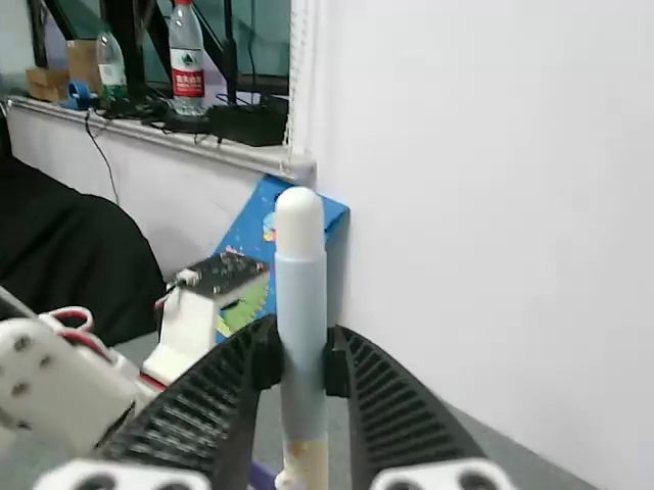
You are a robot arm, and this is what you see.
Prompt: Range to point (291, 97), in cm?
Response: 70.7 cm.

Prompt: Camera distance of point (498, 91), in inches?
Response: 19.1 in.

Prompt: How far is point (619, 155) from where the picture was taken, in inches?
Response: 16.4 in.

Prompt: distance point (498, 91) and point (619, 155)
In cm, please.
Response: 13.6 cm.

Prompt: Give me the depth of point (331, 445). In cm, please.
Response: 52.0 cm.

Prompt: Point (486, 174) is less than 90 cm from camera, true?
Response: Yes.

